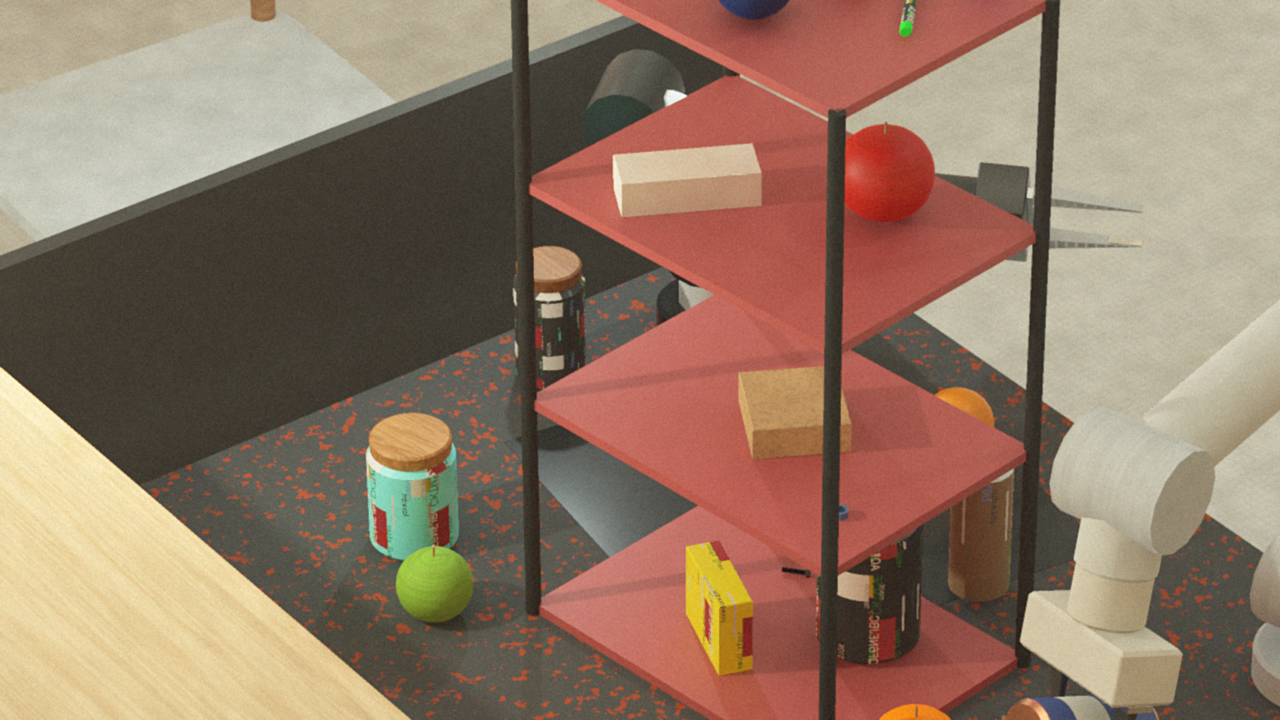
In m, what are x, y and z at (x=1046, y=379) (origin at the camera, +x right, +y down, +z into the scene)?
(0.466, 0.022, 5.818)

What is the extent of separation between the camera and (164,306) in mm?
4599

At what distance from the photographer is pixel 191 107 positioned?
5443mm

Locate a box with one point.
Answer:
(719, 608)

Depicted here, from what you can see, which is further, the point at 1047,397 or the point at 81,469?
the point at 1047,397

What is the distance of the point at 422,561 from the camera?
435.4 centimetres

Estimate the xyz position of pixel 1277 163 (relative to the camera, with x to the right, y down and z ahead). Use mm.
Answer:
(779, -240, 6202)

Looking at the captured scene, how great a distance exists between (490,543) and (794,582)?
0.907ft

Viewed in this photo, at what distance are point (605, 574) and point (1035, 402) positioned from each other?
462 mm

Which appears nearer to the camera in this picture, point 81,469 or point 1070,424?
point 81,469

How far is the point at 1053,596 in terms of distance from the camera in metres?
4.004

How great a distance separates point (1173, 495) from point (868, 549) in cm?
30.2

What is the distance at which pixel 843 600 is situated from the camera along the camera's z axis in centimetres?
427.4

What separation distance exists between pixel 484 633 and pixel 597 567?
12.7 cm

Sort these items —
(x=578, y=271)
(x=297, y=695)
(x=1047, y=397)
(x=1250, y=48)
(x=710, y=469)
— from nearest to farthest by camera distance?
1. (x=297, y=695)
2. (x=710, y=469)
3. (x=578, y=271)
4. (x=1047, y=397)
5. (x=1250, y=48)

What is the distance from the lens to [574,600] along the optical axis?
4390 millimetres

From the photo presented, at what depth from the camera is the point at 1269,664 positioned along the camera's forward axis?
167.97 inches

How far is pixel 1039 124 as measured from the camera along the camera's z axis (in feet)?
13.189
